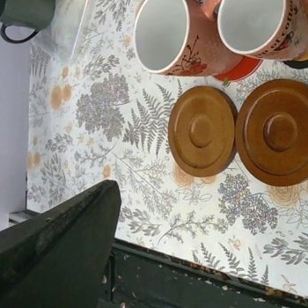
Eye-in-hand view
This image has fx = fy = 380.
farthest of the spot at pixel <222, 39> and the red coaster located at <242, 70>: The red coaster located at <242, 70>
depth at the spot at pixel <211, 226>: 45.8 centimetres
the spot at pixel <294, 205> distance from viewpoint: 37.1 centimetres
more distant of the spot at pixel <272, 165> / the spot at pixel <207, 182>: The spot at pixel <207, 182>
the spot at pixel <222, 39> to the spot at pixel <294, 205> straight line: 18.0 centimetres
